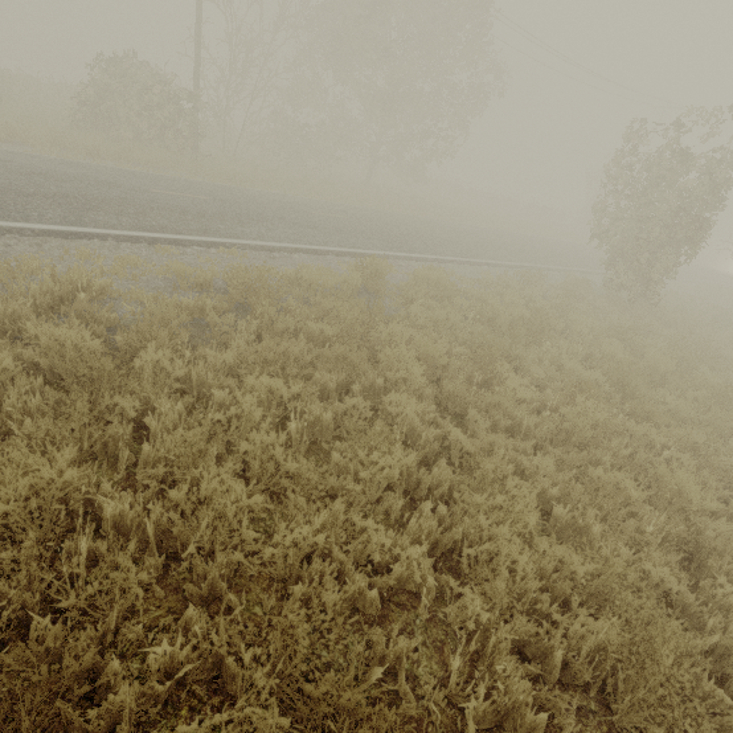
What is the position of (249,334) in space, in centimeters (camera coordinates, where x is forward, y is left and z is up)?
(572, 159, 44)

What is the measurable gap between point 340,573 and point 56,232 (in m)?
7.70

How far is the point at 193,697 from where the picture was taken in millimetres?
2355

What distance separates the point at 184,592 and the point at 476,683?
208 centimetres

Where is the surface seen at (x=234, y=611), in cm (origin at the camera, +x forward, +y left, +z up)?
(264, 84, -156)

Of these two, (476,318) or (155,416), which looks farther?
(476,318)

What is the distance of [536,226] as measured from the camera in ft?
108

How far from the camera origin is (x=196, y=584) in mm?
2838

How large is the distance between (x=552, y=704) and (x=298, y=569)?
180 cm

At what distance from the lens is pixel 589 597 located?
3573 millimetres

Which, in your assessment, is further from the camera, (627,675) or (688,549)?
(688,549)

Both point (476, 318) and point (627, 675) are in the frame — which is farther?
point (476, 318)

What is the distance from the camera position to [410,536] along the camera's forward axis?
3.42 meters

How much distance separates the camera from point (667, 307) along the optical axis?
15.3 meters

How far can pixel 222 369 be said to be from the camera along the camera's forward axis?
5.10 m

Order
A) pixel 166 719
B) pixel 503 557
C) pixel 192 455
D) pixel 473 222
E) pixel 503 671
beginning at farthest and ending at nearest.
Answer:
pixel 473 222 → pixel 192 455 → pixel 503 557 → pixel 503 671 → pixel 166 719

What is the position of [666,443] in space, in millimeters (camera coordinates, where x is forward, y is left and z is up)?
(6077, -4283, -1110)

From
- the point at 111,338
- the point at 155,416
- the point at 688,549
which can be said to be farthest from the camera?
the point at 111,338

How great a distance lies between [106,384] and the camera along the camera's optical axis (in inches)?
154

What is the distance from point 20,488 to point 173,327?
9.41 feet

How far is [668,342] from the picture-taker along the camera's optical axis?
1072cm
